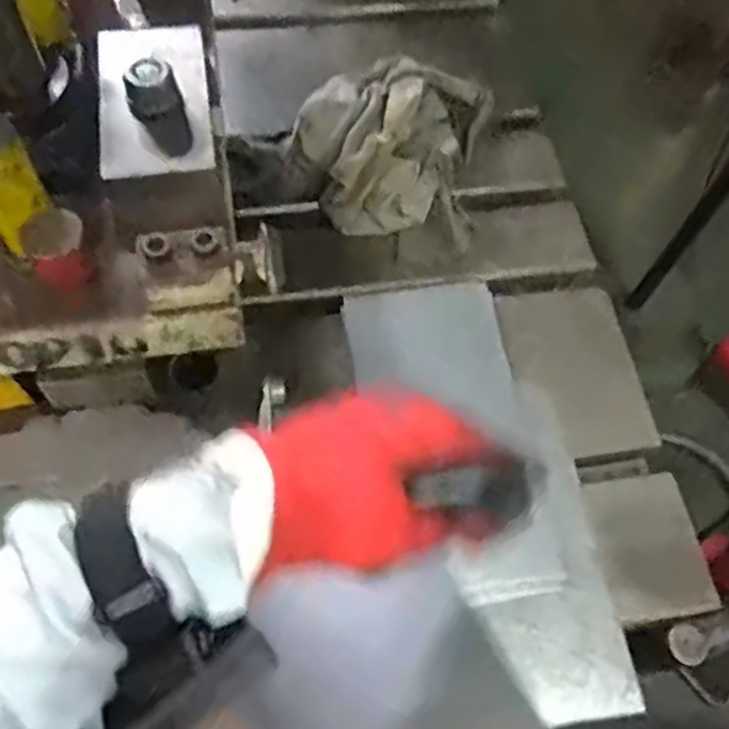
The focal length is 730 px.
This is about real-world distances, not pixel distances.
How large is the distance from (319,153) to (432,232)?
127 mm

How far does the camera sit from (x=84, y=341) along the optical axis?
0.499m

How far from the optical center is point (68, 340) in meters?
0.494

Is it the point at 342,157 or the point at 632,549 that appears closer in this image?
the point at 632,549

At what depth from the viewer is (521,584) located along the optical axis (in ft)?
1.726

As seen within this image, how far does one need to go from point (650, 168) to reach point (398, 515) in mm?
2258

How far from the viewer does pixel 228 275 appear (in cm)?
46.8

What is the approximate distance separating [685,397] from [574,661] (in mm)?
1472

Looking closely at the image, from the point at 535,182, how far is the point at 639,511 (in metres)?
0.342

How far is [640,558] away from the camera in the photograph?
57.1cm

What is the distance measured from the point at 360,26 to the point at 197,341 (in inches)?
20.29

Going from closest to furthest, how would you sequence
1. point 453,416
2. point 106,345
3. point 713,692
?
1. point 453,416
2. point 106,345
3. point 713,692

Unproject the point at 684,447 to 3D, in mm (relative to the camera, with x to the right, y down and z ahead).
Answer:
(751, 195, 1718)

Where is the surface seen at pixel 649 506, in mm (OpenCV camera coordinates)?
(228, 114, 584)

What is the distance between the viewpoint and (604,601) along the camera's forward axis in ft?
1.742

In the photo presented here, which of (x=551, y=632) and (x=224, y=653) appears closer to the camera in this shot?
(x=224, y=653)

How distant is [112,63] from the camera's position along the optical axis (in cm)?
55.3

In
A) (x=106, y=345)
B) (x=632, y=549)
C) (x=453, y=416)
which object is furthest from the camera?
(x=632, y=549)

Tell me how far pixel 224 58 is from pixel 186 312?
1.302 ft

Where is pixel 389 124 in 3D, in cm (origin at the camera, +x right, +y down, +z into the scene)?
(2.3, -21.5, 65.8)

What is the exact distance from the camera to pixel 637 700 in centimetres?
50.1

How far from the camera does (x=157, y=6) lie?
628 mm
